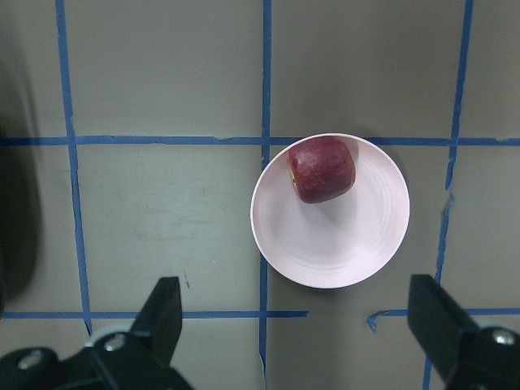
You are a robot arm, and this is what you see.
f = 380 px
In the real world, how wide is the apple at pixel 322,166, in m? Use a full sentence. A grasp on the apple at pixel 322,166 requires a jaw opening of about 0.068 meters.
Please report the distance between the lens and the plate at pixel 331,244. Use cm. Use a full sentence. The depth of the plate at pixel 331,244 is 50.1 centimeters.
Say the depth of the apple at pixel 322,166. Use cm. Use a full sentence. The z-distance from the camera to the apple at pixel 322,166 is 40.3 centimeters.
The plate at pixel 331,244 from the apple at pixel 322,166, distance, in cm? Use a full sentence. The distance from the plate at pixel 331,244 to the apple at pixel 322,166 is 13.9 centimeters.
